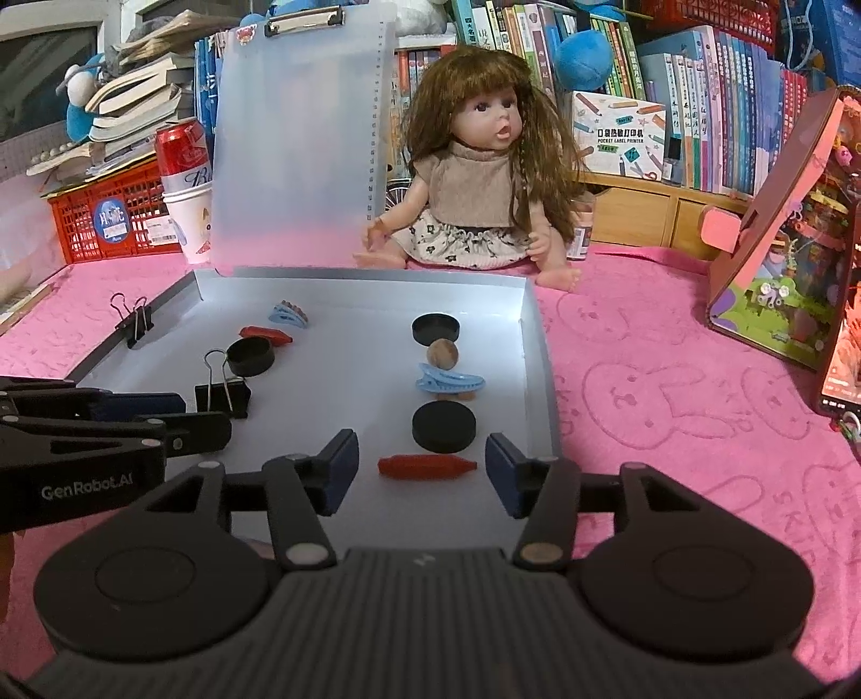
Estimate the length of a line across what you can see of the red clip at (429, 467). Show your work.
Real span ≈ 4.7 cm
Edge pixels: (377, 467), (476, 467)
Span in pixels = 476 - 377 = 99 px
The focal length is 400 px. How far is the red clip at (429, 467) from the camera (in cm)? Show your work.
Distance = focal length · real span / span in pixels = 400 · 4.7 / 99 = 19.0 cm
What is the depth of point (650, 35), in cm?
37.5
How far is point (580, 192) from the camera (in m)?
0.372
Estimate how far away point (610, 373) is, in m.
0.248
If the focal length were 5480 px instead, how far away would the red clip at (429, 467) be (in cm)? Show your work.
Distance = focal length · real span / span in pixels = 5480 · 4.7 / 99 = 260.2 cm
